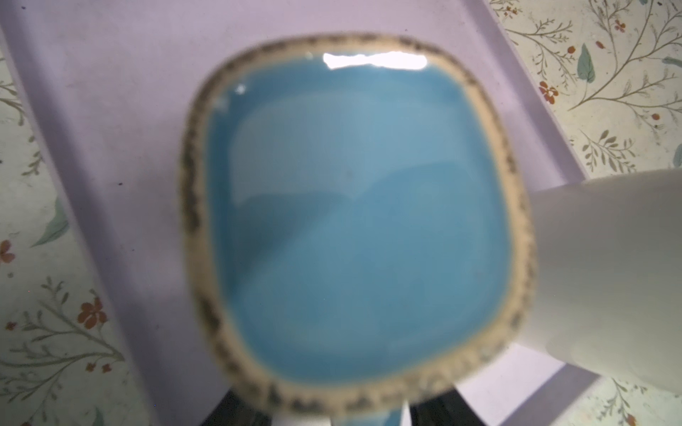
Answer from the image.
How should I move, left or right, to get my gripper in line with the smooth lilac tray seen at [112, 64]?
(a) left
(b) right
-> (a)
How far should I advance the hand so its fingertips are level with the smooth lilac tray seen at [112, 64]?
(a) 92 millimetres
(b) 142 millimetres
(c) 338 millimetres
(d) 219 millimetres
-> (a)
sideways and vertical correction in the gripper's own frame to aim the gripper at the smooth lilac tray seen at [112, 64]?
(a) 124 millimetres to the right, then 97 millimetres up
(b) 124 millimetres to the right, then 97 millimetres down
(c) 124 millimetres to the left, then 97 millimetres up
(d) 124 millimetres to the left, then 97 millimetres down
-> (c)
